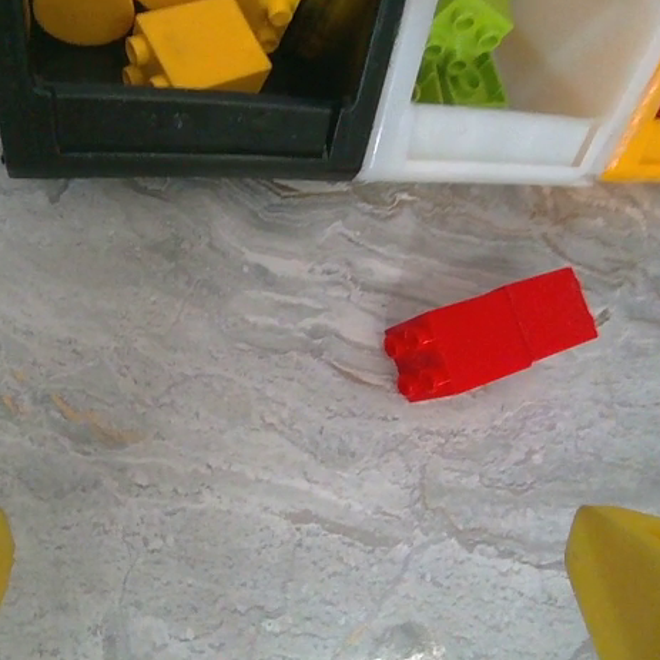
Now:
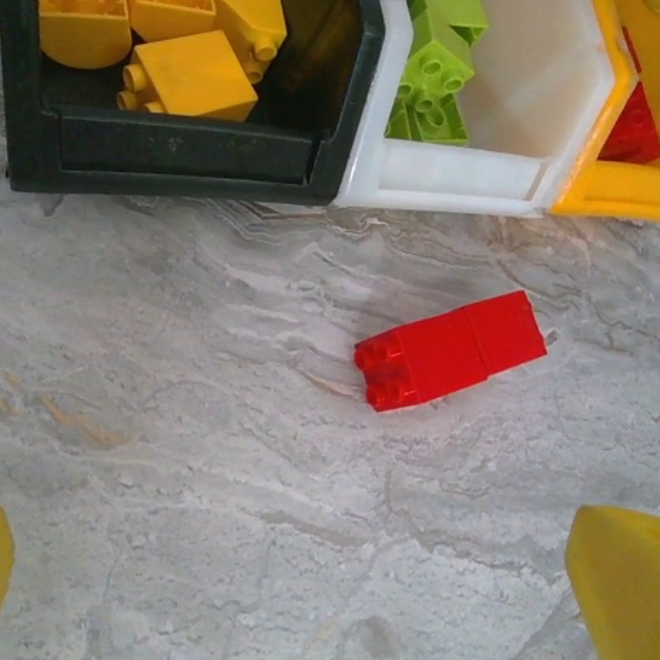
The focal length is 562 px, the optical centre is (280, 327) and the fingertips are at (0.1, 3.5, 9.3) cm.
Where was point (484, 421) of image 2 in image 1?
[528, 410]
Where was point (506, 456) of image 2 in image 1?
[554, 448]
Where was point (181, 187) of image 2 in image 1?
[191, 167]
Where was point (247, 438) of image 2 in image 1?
[269, 433]
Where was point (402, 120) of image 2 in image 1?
[433, 84]
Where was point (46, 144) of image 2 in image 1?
[41, 126]
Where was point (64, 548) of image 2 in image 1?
[78, 552]
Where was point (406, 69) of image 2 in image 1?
[435, 25]
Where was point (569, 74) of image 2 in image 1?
[622, 22]
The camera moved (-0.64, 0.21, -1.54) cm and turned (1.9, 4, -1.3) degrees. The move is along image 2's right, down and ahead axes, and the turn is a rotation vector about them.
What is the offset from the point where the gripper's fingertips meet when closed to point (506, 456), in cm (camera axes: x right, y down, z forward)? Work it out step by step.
Same point in image 1: (554, 448)
Lens distortion: small
Without the rotation = (554, 448) rotated by (-1.9, -4, 1.3) degrees = (506, 469)
Parallax in y = 469 - 456 = 13 px
Pixels from centre = 469 - 327 = 142 px
Depth = (focal length * move down - pixels from centre * move ahead) / parallax = (562 * 0.21 - 142 * (-1.54)) / 13 = (118.02 - (-218.68)) / 13 = 336.7 / 13 = 25.9 cm
Right of the camera = (x - centre x) * depth / focal length = (506 - 280) * 25.9 / 562 = 10.4 cm
Down from the camera = (y - centre y) * depth / focal length = (456 - 327) * 25.9 / 562 = 5.9 cm
From the fingertips = (right, down, depth) - fingertips = (10.4, 5.9, 25.9) - (0.1, 3.5, 9.3) = (10.3, 2.4, 16.6) cm
If I closed now, would that point be between the fingertips? no
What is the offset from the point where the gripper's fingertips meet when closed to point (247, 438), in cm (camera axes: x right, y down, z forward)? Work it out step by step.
Same point in image 1: (269, 433)
Lens distortion: small
Without the rotation = (269, 433) rotated by (-1.9, -4, 1.3) degrees = (227, 452)
Parallax in x = 227 - 247 = -20 px
Pixels from centre = 227 - 280 = -53 px
Depth = (focal length * move right - pixels from centre * move ahead) / parallax = (562 * (-0.64) - (-53) * (-1.54)) / (-20) = (-359.68 - 81.62) / (-20) = -441.3 / (-20) = 22.1 cm
Right of the camera = (x - centre x) * depth / focal length = (247 - 280) * 22.1 / 562 = -1.3 cm
Down from the camera = (y - centre y) * depth / focal length = (438 - 327) * 22.1 / 562 = 4.4 cm
From the fingertips = (right, down, depth) - fingertips = (-1.3, 4.4, 22.1) - (0.1, 3.5, 9.3) = (-1.4, 0.9, 12.8) cm
If I closed now, would that point be between the fingertips? no
